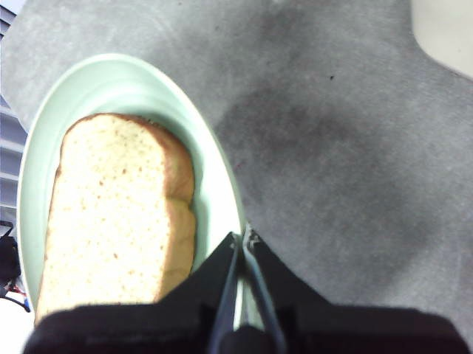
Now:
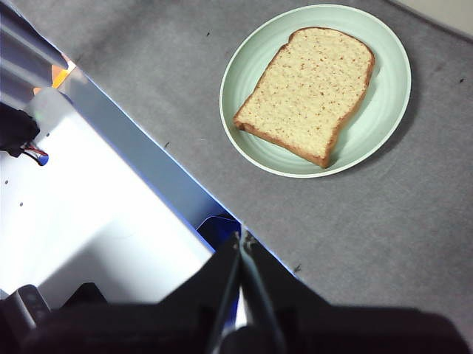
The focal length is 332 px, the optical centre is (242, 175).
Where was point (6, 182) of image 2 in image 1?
out of view
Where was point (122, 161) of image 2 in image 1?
hidden
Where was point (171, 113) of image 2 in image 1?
hidden
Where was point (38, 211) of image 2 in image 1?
out of view
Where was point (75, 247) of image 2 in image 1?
out of view
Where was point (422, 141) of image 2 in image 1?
out of view
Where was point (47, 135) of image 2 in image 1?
hidden
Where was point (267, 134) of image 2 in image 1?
hidden
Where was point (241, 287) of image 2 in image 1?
on the gripper
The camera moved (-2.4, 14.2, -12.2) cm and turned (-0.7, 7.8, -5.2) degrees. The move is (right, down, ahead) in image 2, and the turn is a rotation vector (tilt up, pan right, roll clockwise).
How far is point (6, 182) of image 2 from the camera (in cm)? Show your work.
In image 1: out of view, so can't triangulate
Depth ≈ 48.9 cm
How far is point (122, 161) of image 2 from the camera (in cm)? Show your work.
In image 1: hidden, so can't triangulate
Depth ≈ 43.6 cm
